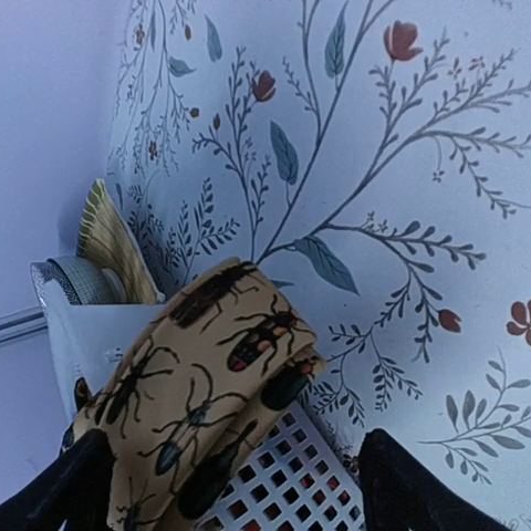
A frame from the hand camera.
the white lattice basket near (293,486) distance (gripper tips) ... 8.2 centimeters
